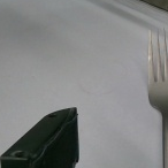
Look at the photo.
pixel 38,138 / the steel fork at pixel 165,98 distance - 11.7 cm.
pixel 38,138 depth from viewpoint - 7.6 cm.
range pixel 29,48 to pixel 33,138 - 19.0 cm.
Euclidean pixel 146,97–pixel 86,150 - 5.6 cm.
